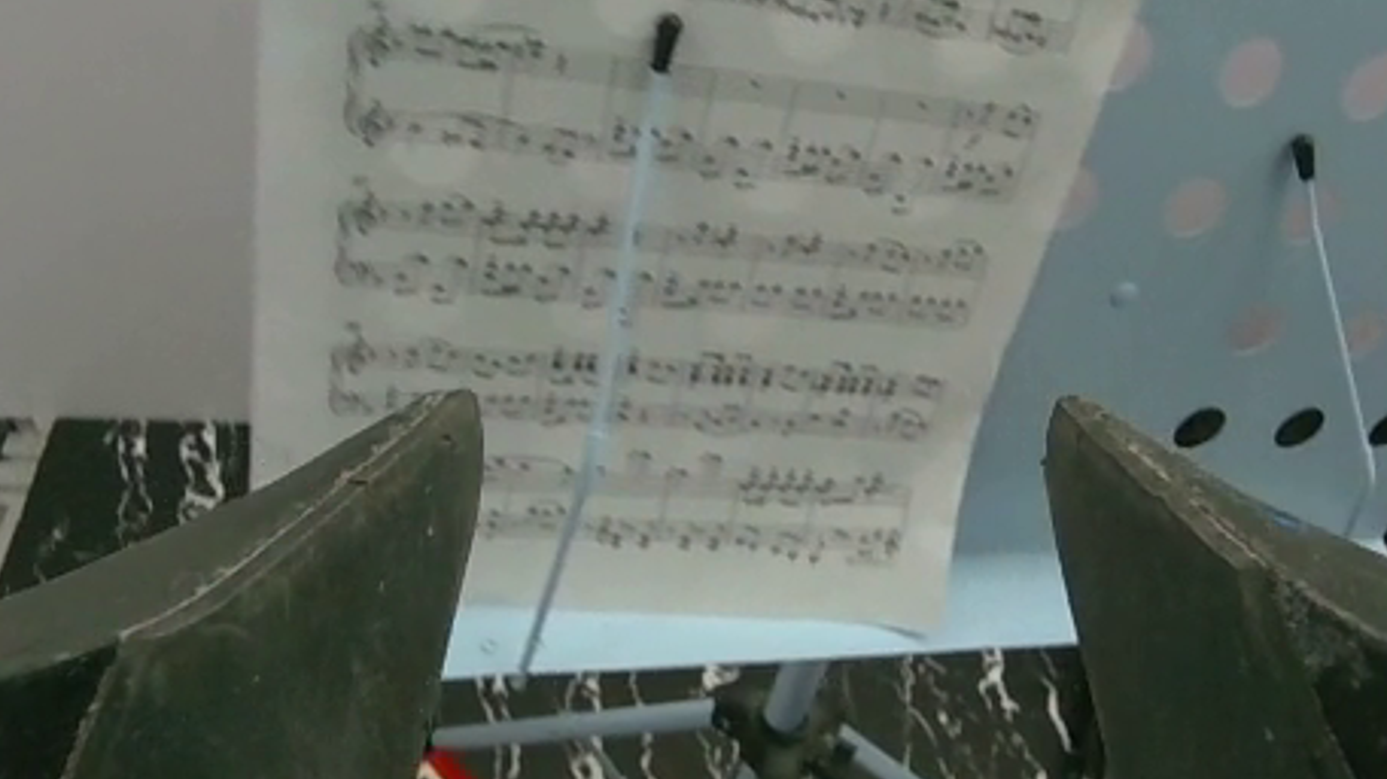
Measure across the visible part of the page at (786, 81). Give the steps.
True size: about 20.1 cm
Edges: (264, 51), (1099, 99)
Size in the image = sqrt((1099 - 264)^2 + (99 - 51)^2) = 836 px
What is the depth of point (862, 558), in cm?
37.3
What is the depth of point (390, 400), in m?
0.320
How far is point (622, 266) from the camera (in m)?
0.311
